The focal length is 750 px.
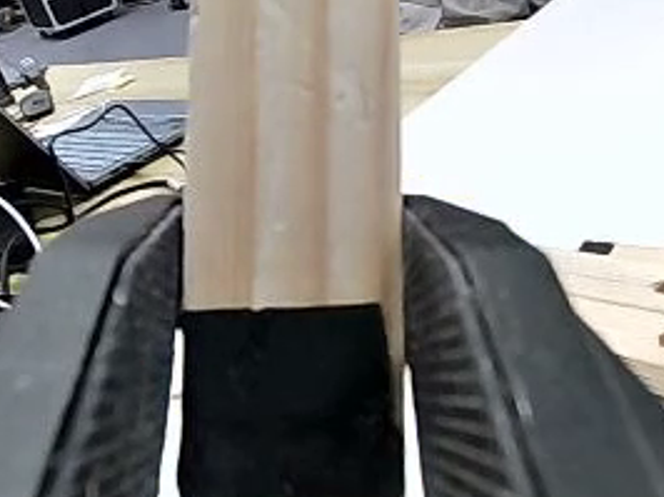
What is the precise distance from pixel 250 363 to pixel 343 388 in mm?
12

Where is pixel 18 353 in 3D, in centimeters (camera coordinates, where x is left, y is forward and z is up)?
(2.7, 6.4, -0.9)

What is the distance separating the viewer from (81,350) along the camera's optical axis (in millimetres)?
65

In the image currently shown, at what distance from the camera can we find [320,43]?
0.097 m

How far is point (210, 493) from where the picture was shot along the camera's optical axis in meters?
0.096

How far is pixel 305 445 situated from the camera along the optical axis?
3.73 inches

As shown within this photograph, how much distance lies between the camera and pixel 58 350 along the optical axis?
6.5cm

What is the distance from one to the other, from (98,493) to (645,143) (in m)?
0.551

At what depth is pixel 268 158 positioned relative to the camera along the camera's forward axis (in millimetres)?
96

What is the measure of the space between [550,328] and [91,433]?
0.040 meters

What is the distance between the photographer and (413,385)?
9.1cm

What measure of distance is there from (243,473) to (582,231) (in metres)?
0.417

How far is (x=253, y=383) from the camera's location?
0.311ft

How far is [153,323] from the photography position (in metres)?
0.083

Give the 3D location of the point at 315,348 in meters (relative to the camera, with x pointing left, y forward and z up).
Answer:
(0.002, 0.095, -0.012)

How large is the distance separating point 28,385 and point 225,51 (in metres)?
0.053

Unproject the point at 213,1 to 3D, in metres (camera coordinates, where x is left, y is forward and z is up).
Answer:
(0.016, 0.098, 0.033)

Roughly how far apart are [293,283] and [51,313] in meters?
0.033
